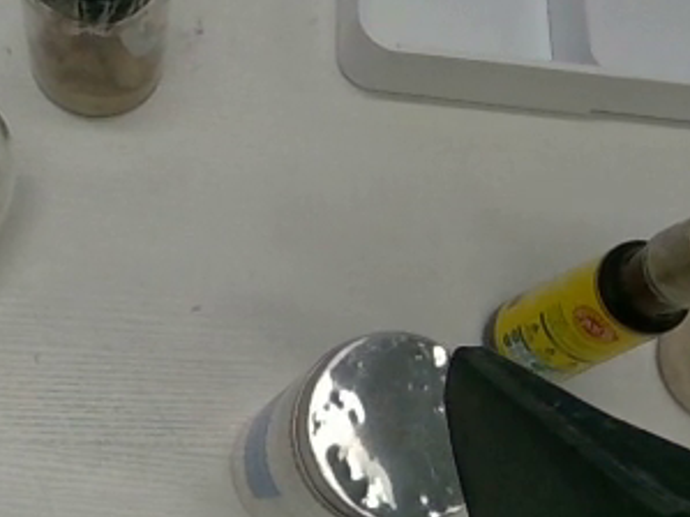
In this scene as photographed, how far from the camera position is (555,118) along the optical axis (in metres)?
0.49

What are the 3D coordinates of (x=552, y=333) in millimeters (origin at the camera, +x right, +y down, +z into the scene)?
(83, 30, 381)

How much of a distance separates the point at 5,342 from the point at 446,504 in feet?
0.71

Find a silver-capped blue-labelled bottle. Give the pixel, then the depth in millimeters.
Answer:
[356, 435], 258 millimeters

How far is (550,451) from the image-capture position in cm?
10.7

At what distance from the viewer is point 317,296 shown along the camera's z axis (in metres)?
0.42

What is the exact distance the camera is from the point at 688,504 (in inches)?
3.34

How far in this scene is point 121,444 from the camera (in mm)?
379

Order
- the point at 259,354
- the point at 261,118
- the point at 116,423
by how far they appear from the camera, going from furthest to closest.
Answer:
1. the point at 261,118
2. the point at 259,354
3. the point at 116,423

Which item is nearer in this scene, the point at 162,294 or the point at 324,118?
the point at 162,294

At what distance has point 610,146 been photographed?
490 mm

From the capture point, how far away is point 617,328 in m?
0.35

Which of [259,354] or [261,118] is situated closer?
[259,354]

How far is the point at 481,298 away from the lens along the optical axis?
0.44m

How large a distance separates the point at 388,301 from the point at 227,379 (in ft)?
0.28

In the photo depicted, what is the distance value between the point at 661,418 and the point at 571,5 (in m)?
0.21

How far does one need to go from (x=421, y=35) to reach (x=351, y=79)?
0.05 meters

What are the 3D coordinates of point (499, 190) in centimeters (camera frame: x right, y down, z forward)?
(7.5, -3.4, 46.5)
